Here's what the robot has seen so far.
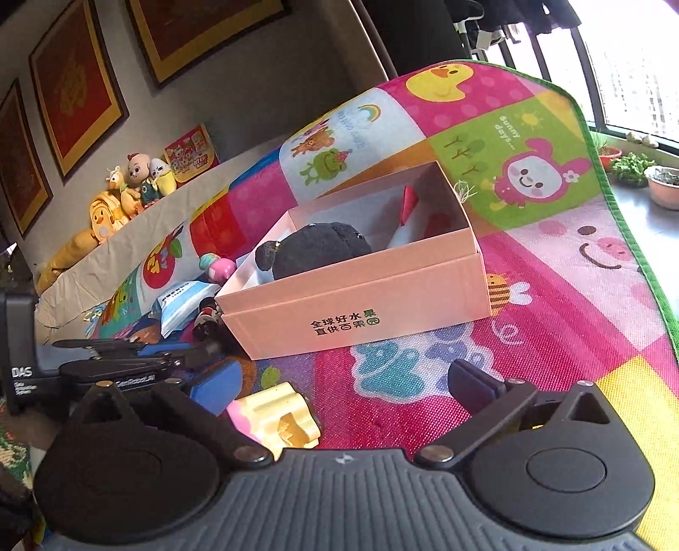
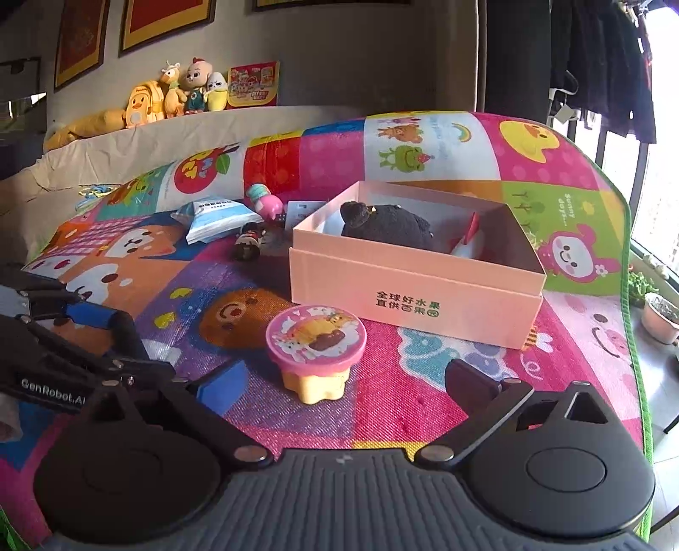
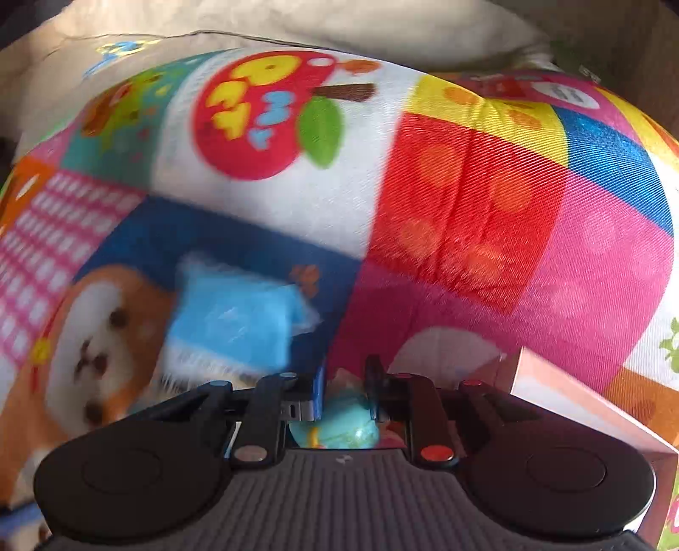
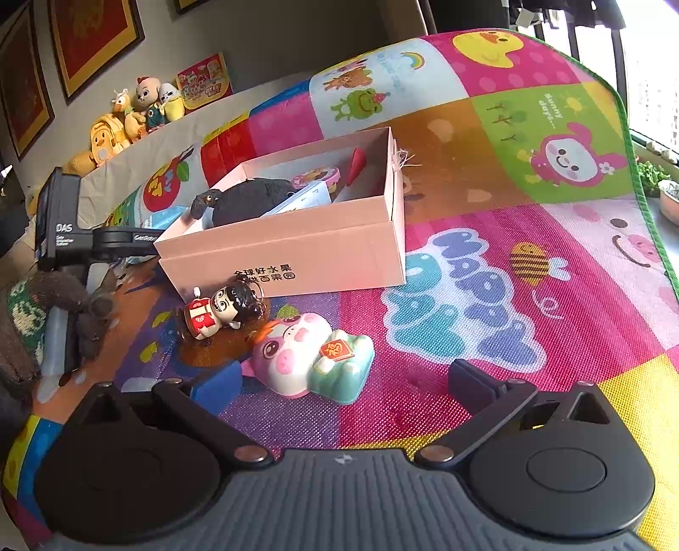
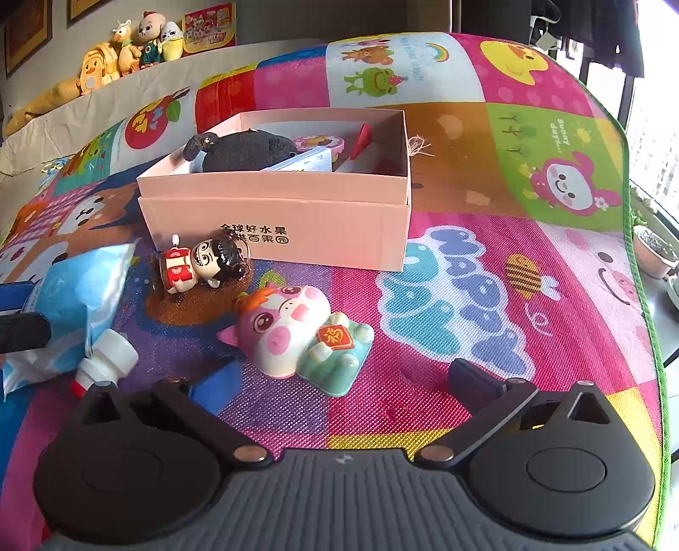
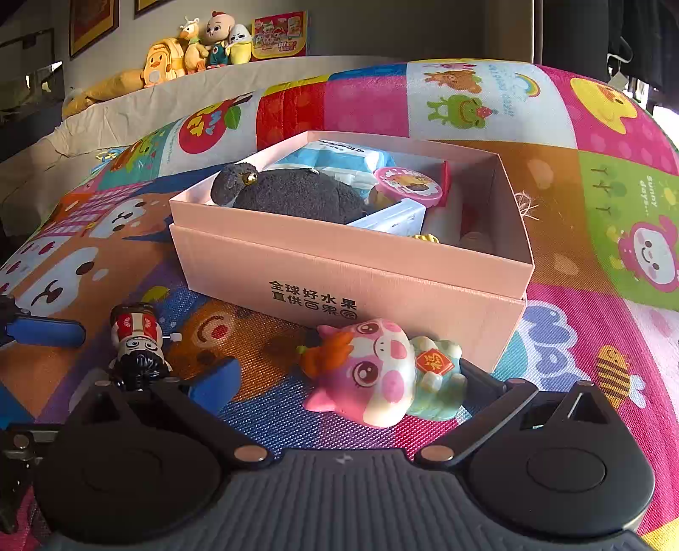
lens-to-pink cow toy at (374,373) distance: 10.6 centimeters
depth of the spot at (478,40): 75.0 centimeters
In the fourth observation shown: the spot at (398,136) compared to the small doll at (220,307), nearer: the small doll at (220,307)
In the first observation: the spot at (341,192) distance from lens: 36.9 centimeters
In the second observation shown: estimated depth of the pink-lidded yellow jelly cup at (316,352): 16.0 centimeters
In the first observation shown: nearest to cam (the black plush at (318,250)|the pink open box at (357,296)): the pink open box
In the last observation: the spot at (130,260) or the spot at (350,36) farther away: the spot at (350,36)
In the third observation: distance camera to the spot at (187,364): 12.4 centimeters
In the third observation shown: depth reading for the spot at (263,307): 14.9 centimeters
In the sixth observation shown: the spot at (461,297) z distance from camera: 12.9 centimeters
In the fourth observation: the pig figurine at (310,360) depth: 14.5 centimeters
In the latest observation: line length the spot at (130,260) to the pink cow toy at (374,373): 24.7 centimeters
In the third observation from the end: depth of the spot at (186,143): 101.8 centimeters
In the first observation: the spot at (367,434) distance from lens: 16.3 centimeters
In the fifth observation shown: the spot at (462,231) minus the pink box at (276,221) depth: 6.0 centimeters
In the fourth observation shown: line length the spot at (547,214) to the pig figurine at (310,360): 25.2 centimeters
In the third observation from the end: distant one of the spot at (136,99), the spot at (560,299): the spot at (136,99)
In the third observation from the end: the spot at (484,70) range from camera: 32.6 centimeters
